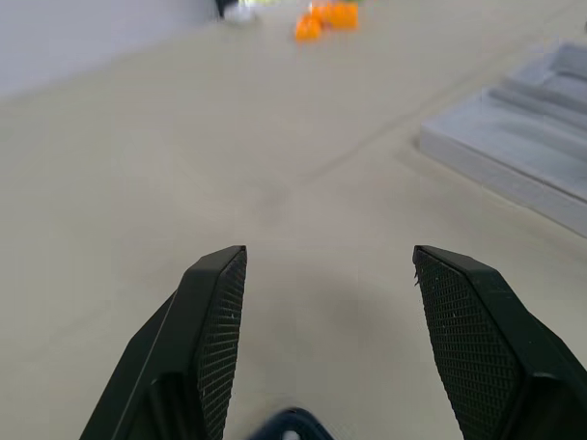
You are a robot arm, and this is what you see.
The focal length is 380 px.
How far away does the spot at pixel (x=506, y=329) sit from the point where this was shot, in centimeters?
Its depth is about 6.2 centimeters.
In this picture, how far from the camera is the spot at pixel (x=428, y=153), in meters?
Estimated at 0.269 meters.
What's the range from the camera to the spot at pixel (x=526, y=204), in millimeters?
224 millimeters or so.
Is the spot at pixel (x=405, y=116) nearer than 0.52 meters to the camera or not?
yes
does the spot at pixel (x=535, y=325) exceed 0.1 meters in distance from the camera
no
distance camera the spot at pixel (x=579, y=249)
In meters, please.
It's about 0.200 meters away.
